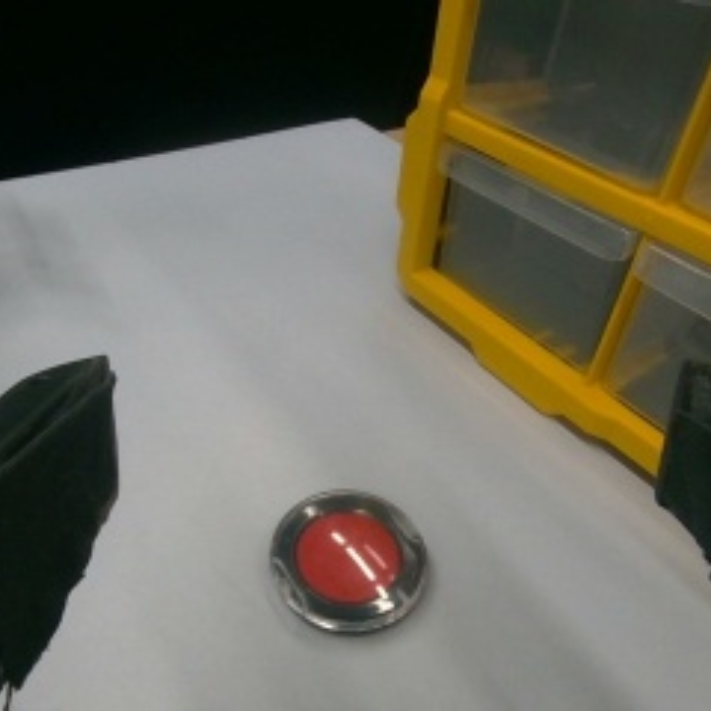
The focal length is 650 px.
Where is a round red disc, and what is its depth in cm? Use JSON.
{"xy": [348, 543], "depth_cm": 25.5}
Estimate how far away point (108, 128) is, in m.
0.570
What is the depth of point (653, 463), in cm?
28.6
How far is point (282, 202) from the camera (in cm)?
49.8
